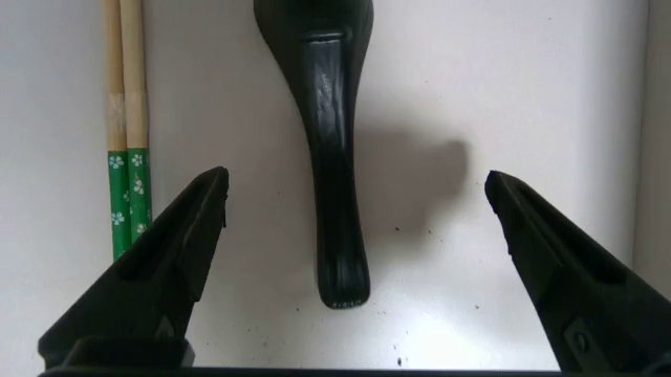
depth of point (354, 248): 5.9 in
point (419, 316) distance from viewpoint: 6.8 in
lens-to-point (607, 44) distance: 6.1 in
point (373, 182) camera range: 6.3 in
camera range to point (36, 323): 6.1 in
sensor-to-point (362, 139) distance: 6.2 in
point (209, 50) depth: 5.8 in
